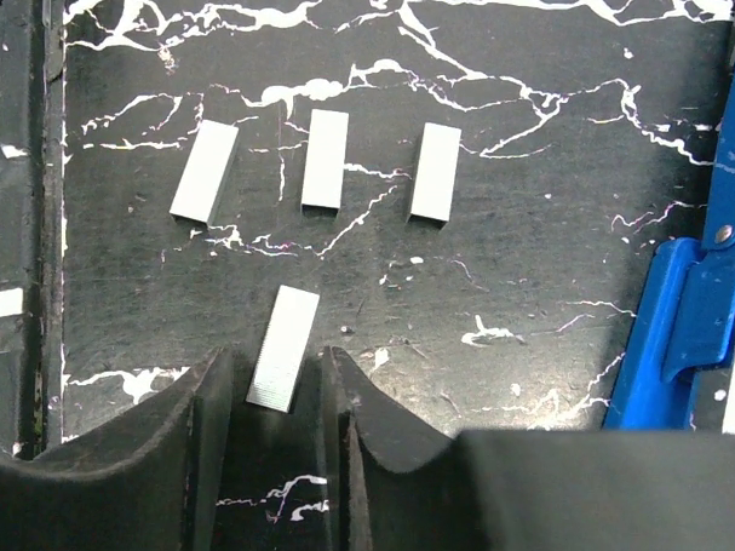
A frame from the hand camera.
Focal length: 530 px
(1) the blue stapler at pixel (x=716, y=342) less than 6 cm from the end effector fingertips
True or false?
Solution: False.
